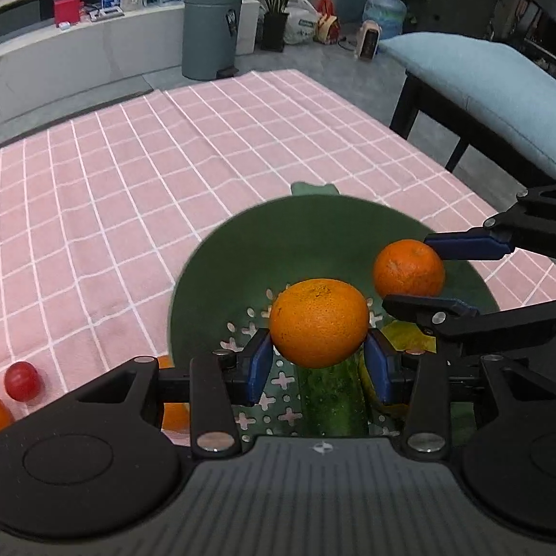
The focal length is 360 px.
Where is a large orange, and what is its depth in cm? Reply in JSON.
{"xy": [319, 320], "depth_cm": 13.5}
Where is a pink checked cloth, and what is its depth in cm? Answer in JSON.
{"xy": [68, 233], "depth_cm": 27.4}
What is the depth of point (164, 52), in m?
1.338
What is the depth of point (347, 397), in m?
0.189
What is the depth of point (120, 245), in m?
0.280
